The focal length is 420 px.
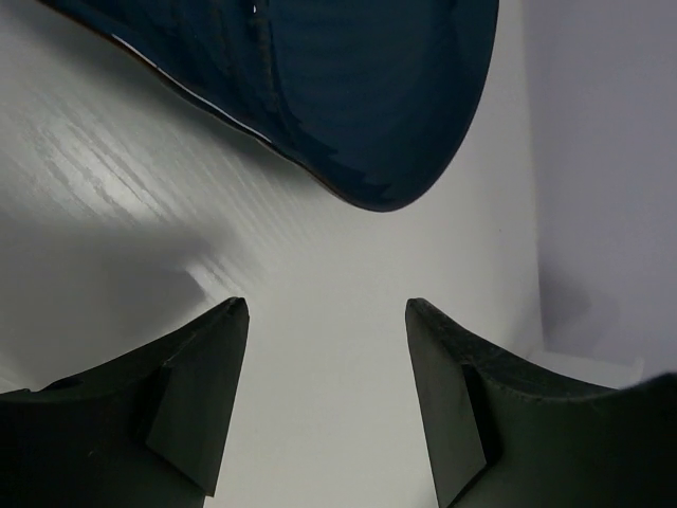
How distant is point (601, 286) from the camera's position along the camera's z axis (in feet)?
1.700

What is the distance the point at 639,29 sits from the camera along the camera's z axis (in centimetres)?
29.5

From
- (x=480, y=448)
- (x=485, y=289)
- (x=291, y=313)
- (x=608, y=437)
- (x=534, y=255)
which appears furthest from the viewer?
(x=534, y=255)

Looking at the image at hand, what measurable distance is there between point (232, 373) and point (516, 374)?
8.6 cm

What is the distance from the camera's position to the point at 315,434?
22.7 centimetres

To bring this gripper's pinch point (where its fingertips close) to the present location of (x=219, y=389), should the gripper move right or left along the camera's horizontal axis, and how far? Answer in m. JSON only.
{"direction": "left", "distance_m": 0.029}

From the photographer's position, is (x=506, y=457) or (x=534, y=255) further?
(x=534, y=255)

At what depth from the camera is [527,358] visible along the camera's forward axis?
58.4 centimetres

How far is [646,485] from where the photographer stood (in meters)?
0.038

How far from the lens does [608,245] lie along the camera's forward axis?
46.0 centimetres

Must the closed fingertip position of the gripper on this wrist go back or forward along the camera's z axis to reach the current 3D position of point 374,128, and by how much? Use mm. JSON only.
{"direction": "forward", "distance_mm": 32}

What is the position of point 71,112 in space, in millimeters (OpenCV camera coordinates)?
(-72, -39, 109)

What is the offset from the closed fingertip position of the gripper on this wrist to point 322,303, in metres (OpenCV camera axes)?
(-0.004, 0.005, 0.058)

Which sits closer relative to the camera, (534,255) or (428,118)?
(428,118)

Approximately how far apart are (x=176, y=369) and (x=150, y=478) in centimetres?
2.1

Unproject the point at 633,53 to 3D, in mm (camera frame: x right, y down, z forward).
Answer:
(220, -156, 309)

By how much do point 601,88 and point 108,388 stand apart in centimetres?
40.6

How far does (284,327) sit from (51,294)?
97 millimetres

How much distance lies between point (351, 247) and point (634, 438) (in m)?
0.180

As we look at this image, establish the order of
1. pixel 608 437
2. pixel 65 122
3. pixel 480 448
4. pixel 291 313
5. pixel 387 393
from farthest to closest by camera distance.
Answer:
pixel 387 393 > pixel 291 313 > pixel 65 122 > pixel 480 448 > pixel 608 437

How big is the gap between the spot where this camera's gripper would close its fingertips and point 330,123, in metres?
0.070

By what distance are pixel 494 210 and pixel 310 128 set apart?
10.10 inches

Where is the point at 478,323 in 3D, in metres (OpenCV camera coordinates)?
(0.130, 0.060, 0.393)

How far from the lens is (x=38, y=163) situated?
4.16 inches

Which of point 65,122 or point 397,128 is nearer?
point 65,122

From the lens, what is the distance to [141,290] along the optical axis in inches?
5.28

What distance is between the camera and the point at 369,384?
0.852 ft
